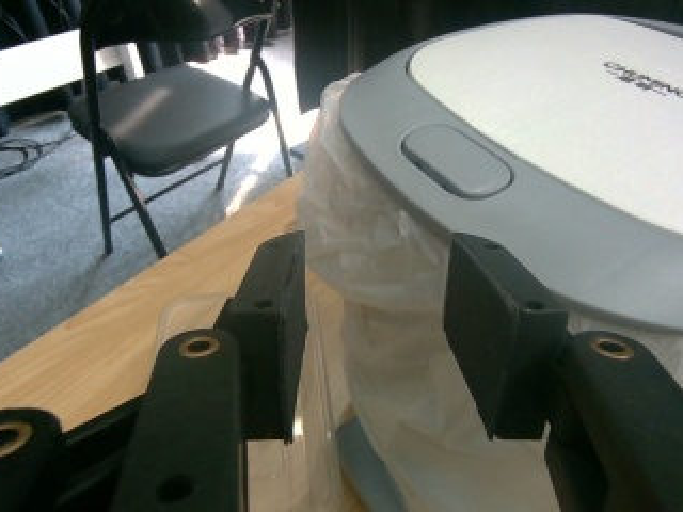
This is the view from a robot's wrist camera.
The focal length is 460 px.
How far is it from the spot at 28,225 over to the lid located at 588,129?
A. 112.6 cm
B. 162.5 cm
B. 162.5 cm
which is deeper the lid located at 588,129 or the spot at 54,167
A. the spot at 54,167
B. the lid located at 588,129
A. the spot at 54,167
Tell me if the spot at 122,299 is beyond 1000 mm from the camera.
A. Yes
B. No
B. No
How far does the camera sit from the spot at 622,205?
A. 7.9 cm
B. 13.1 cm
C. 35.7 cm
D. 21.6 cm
B. 13.1 cm
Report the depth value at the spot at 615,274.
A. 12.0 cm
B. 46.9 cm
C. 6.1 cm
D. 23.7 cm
A. 12.0 cm
